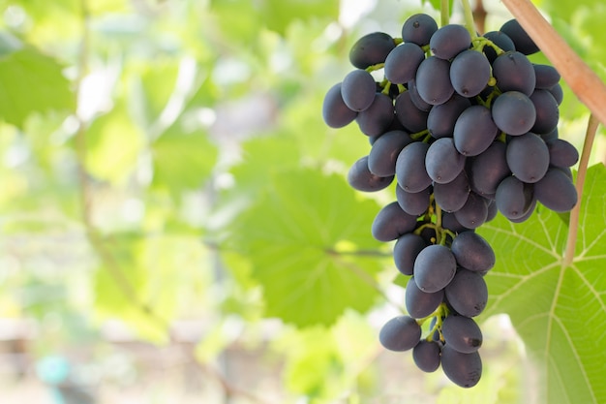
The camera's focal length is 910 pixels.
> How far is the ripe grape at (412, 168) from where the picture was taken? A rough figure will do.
18 in
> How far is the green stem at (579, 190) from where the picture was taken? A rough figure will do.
20 in
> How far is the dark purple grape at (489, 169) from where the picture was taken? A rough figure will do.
18 in
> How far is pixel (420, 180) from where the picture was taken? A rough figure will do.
18 in
